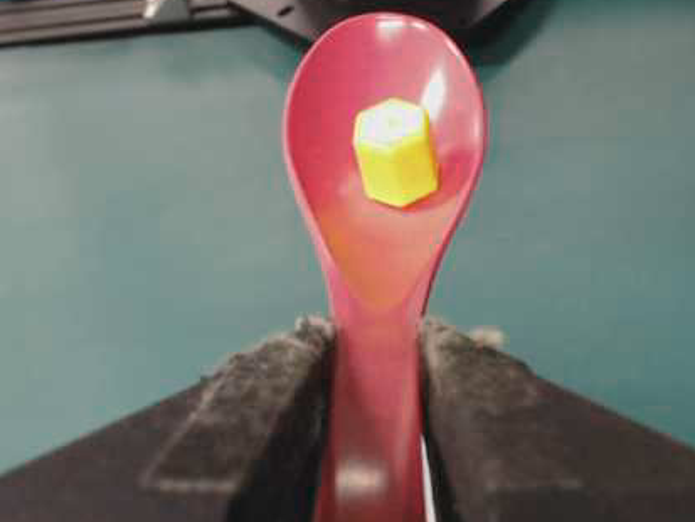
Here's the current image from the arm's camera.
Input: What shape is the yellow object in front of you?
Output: It is a short prism with a hexagonal end.
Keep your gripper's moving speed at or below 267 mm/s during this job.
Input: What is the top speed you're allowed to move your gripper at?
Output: My gripper may move at up to 267 mm/s.
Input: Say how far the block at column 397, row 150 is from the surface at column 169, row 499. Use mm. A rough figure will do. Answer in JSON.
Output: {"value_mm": 95}
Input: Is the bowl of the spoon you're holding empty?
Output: No, it isn't empty.
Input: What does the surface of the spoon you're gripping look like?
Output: The spoon has a smooth, glossy surface with bright reflections.
